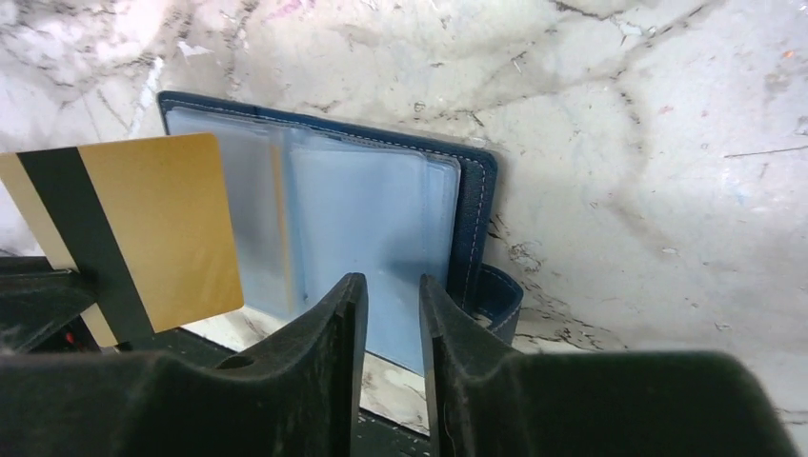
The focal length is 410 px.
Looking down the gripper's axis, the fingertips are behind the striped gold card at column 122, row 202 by 0.4in.
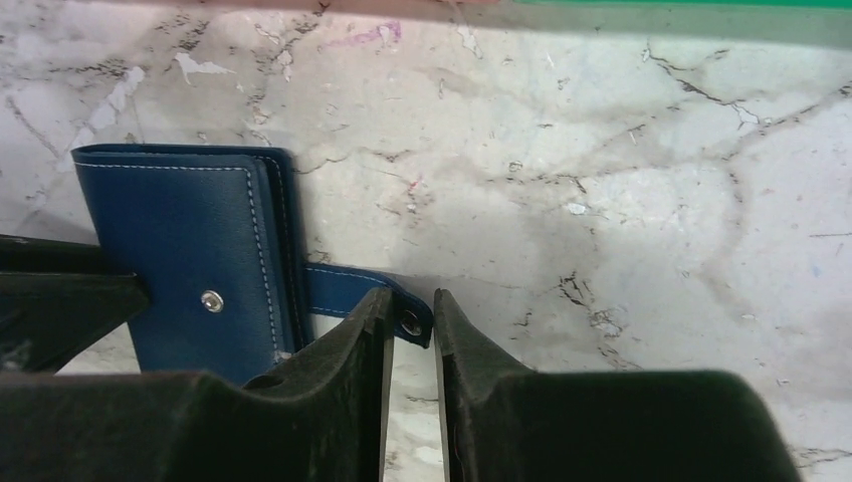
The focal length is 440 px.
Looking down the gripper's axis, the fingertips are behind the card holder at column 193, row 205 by 0.7in.
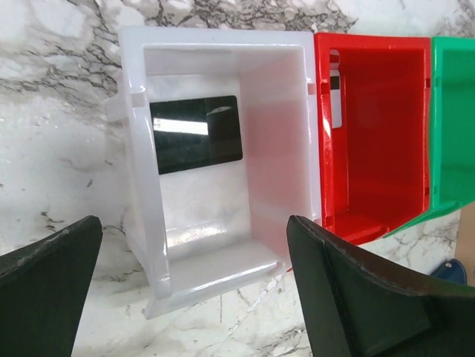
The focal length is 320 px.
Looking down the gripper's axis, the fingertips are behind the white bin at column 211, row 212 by 2.9in.
